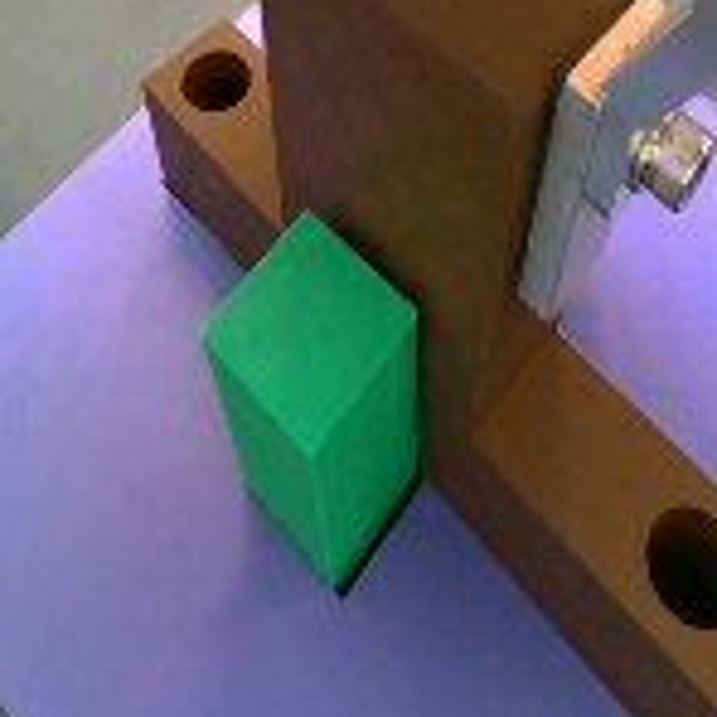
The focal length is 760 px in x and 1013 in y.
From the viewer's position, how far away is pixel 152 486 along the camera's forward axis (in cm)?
19.2

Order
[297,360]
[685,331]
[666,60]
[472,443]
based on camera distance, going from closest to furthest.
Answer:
1. [666,60]
2. [297,360]
3. [472,443]
4. [685,331]

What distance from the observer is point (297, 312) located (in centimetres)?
14.6

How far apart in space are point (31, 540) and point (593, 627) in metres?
0.133

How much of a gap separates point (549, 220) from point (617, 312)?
0.294ft

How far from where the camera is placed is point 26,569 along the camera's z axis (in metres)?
0.185

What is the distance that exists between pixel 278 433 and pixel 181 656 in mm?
58

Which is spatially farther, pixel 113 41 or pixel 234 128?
pixel 113 41

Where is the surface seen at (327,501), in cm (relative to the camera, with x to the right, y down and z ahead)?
(-0.6, 2.1, 15.0)

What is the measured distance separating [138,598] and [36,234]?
0.094 m

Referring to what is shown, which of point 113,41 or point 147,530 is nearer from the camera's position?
point 147,530

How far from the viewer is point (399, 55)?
0.124 metres

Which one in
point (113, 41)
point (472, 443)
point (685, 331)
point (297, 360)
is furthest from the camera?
point (113, 41)

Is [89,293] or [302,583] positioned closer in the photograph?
[302,583]

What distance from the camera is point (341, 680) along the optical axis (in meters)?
0.172

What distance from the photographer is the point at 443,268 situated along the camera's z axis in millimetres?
145

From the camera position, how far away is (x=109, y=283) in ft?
0.714

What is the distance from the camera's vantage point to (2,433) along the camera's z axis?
0.200 meters

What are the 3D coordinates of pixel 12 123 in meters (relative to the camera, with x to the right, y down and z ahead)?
(-0.147, -0.075, 0.319)

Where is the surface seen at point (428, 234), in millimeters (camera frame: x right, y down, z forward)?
(13, -18, 143)

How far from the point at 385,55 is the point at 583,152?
0.036 metres

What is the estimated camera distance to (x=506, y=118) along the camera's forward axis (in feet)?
0.365

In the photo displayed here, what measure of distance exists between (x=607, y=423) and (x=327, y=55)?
89 mm
